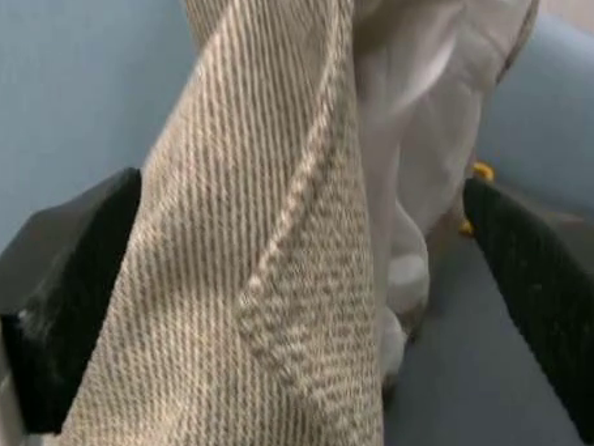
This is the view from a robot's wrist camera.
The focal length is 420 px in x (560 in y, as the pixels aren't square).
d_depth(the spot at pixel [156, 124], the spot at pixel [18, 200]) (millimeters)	93
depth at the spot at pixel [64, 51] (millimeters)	501
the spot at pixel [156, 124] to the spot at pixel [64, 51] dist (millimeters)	141
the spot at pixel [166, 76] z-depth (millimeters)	594
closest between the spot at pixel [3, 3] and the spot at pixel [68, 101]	spot at pixel [3, 3]
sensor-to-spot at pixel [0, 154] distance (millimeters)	481
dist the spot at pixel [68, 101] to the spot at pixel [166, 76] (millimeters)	136
